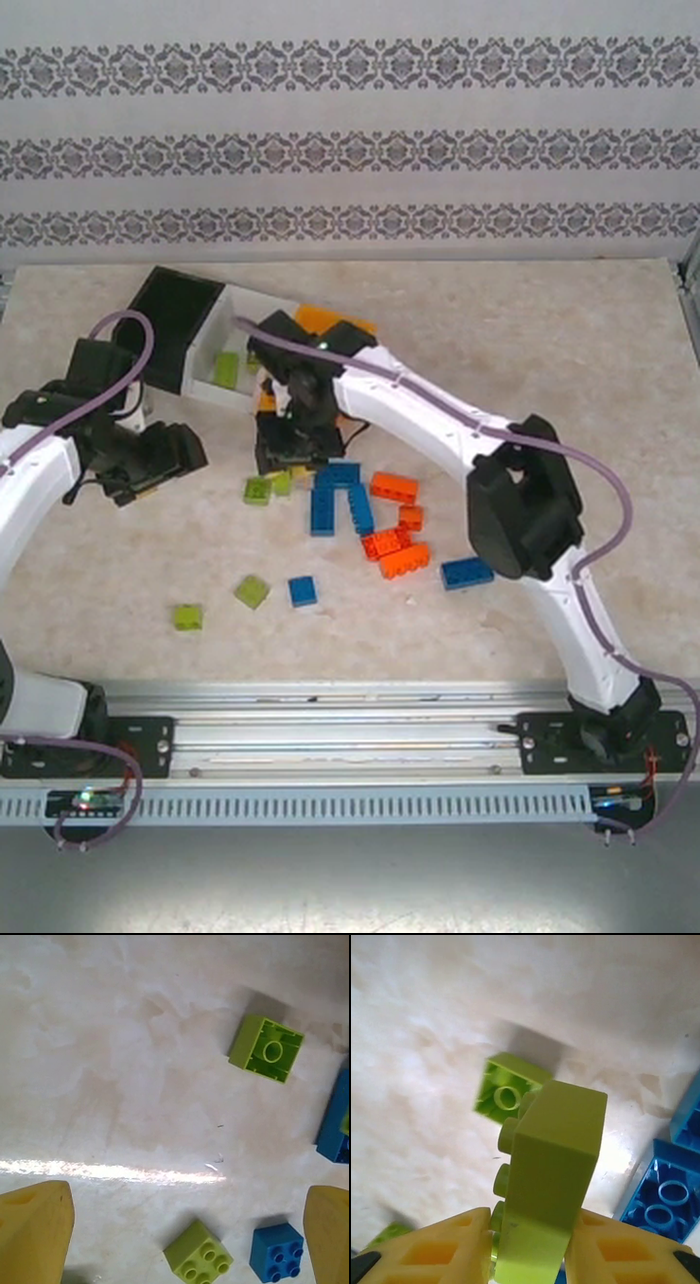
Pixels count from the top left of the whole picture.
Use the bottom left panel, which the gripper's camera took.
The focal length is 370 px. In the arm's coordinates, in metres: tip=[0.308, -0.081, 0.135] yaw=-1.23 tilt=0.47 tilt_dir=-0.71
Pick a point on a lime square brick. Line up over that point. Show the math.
Lime square brick: pixel (198, 1256)
Spot straight below the gripper: (98, 1081)
Gap right in the picture ≈ 0.053 m
Gap up in the picture ≈ -0.116 m
Picture right, in the arm's axes = (cos(yaw), sin(yaw)) = (cos(-1.23), sin(-1.23)) = (0.334, -0.942)
Picture up, in the arm's axes = (-sin(yaw), cos(yaw)) = (0.942, 0.334)
Move = gap right × picture right + gap up × picture up = 0.053 × (0.334, -0.942) + (-0.116) × (0.942, 0.334) = (-0.092, -0.089) m
New position = tip + move = (0.308, -0.081) + (-0.092, -0.089) = (0.216, -0.170) m
Distance to move = √((-0.092)² + (-0.089)²) = 0.128 m
Lined up to begin with (within 0.02 m)? 0.128 ≥ 0.02, so no
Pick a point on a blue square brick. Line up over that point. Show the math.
Blue square brick: pixel (276, 1252)
Spot straight below the gripper: (98, 1081)
Gap right in the picture ≈ 0.112 m
Gap up in the picture ≈ -0.129 m
Picture right, in the arm's axes = (cos(yaw), sin(yaw)) = (cos(-1.23), sin(-1.23)) = (0.334, -0.942)
Picture up, in the arm's axes = (-sin(yaw), cos(yaw)) = (0.942, 0.334)
Move = gap right × picture right + gap up × picture up = 0.112 × (0.334, -0.942) + (-0.129) × (0.942, 0.334) = (-0.084, -0.149) m
New position = tip + move = (0.308, -0.081) + (-0.084, -0.149) = (0.224, -0.230) m
Distance to move = √((-0.084)² + (-0.149)²) = 0.171 m
Lined up to begin with (within 0.02 m)? 0.171 ≥ 0.02, so no
